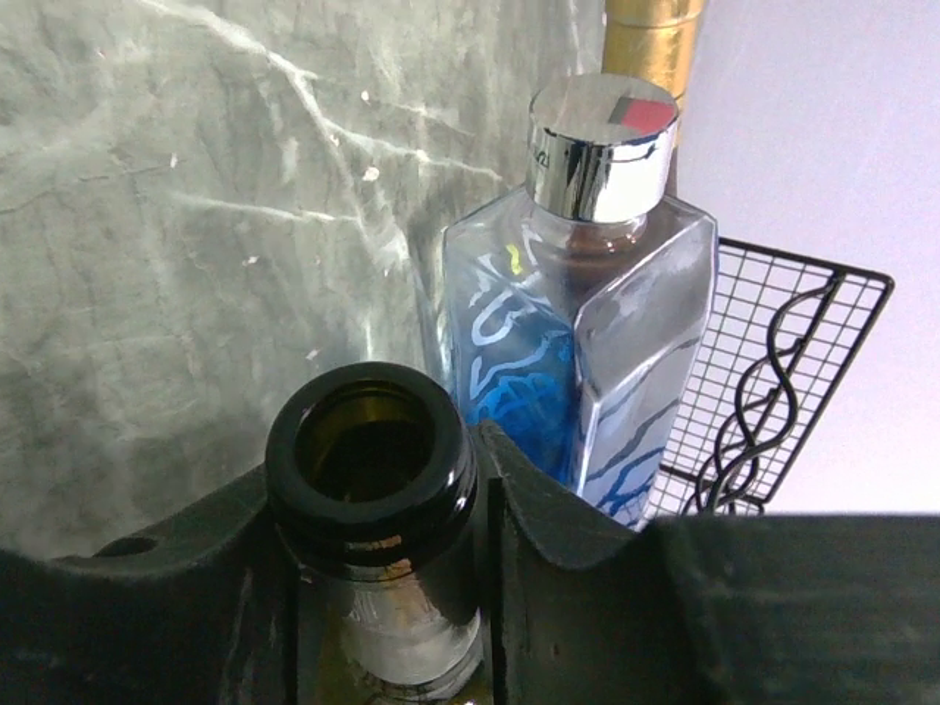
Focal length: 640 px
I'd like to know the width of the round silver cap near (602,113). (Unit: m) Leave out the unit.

0.032

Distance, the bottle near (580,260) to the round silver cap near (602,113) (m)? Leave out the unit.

0.035

